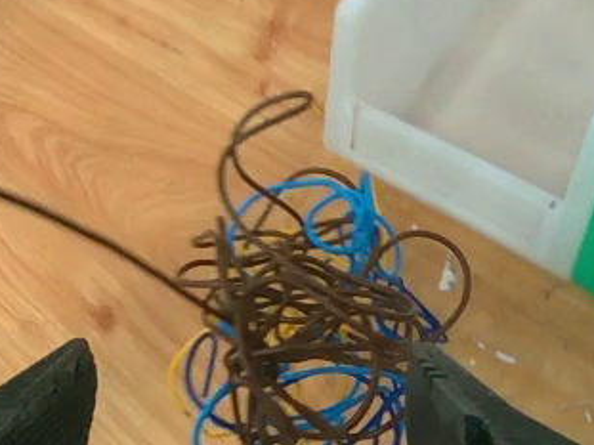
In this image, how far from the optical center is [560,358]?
1.047 feet

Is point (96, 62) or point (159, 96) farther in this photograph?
point (96, 62)

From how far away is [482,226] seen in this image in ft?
1.042

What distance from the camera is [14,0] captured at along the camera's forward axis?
0.531m

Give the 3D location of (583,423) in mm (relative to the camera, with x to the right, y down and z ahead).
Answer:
(108, 76, 307)

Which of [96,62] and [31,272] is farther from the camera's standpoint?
[96,62]

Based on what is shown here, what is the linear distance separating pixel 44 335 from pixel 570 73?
285mm

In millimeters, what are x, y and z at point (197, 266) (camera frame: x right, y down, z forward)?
(-48, 22, 400)

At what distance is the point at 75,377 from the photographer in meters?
0.133

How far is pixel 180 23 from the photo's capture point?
465 mm

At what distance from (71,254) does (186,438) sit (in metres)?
0.125

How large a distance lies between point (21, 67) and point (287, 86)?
0.186 metres

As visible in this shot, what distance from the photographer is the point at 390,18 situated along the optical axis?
1.097 ft

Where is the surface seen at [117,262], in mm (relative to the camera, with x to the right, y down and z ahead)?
(-92, 21, 421)

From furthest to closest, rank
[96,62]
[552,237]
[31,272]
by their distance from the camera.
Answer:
[96,62] → [31,272] → [552,237]

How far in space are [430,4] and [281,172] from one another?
0.105 metres

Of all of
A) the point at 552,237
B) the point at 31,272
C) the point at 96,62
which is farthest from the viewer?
the point at 96,62

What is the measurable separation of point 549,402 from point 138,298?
0.201 m

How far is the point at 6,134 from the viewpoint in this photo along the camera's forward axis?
19.21 inches

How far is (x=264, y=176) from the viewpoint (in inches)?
15.93

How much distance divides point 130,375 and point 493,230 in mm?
187

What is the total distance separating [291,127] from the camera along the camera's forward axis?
0.410 m
